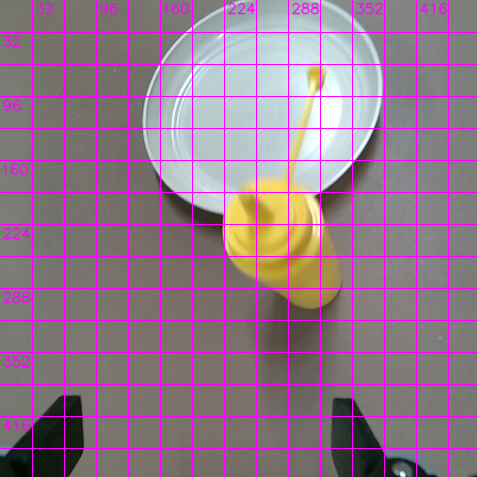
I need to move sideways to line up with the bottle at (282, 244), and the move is 1.2 inches right.
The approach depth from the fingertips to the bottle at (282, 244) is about 1.1 inches.
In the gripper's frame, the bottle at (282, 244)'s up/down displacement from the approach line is 2.4 inches up.
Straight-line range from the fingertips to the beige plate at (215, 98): 11.5 inches.
